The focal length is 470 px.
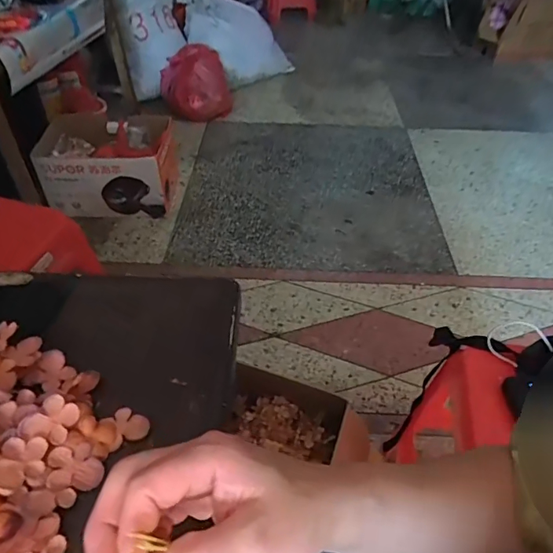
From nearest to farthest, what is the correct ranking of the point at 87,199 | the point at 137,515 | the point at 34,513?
the point at 137,515 → the point at 34,513 → the point at 87,199

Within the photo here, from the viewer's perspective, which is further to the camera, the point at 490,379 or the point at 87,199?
the point at 87,199

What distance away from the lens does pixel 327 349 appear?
1.38m

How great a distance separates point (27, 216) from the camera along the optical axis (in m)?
1.01

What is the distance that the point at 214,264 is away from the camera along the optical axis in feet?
5.48

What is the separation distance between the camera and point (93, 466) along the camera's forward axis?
330 millimetres

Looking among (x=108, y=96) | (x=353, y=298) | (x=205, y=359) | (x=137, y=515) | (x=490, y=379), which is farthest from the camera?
(x=108, y=96)

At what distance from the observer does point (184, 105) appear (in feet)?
8.25

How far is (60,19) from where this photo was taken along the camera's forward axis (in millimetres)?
1635

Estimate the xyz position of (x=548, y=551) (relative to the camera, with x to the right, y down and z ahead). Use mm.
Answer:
(168, 169, 290)

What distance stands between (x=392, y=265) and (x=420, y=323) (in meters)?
0.27

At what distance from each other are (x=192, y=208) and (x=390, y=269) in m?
0.82

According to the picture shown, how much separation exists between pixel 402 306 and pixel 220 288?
116.2 cm

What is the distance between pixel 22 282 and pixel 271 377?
0.66m

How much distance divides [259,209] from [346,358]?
0.78 metres

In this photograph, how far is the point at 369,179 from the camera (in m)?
2.04

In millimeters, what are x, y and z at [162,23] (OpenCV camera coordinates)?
(-592, -1313, 2440)

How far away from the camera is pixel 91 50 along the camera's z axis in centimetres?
223.8

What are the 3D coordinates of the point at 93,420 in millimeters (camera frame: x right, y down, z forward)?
(-135, 106, 347)

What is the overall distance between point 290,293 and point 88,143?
0.95 metres

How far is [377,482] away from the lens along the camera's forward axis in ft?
0.93

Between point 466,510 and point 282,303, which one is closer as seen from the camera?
point 466,510

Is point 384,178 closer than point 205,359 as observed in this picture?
No
